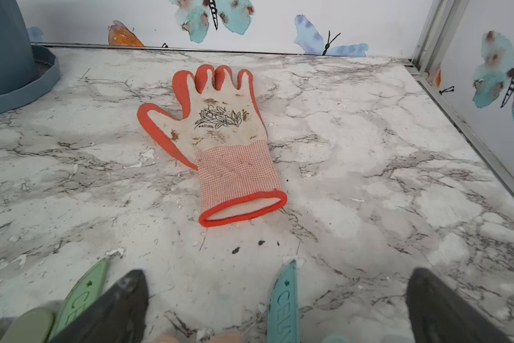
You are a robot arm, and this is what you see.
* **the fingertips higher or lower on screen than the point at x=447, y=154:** lower
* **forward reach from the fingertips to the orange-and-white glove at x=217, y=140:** 6 in
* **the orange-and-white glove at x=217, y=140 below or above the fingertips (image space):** above
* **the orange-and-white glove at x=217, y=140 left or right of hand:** left
